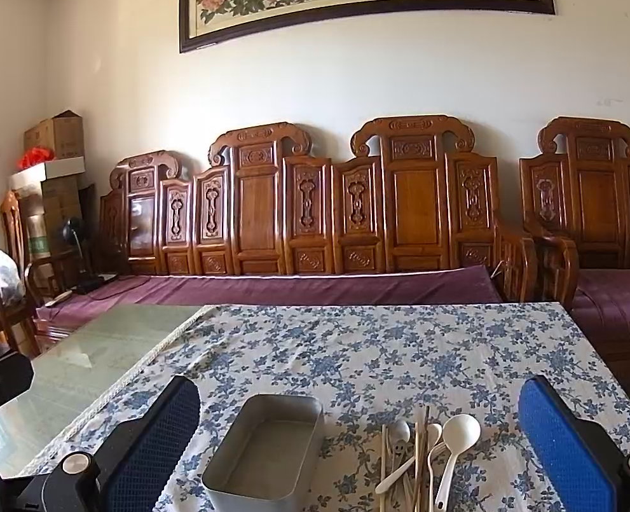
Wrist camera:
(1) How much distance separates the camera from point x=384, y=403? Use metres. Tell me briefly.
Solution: About 0.61 m from the camera.
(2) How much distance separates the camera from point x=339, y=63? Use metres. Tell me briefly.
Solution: About 1.61 m from the camera.
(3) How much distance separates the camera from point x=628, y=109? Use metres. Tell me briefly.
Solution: About 1.25 m from the camera.
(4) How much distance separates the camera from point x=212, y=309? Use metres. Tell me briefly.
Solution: About 1.07 m from the camera.
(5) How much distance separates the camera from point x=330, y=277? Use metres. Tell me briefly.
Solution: About 1.60 m from the camera.
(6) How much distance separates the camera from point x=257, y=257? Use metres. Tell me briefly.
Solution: About 1.79 m from the camera.
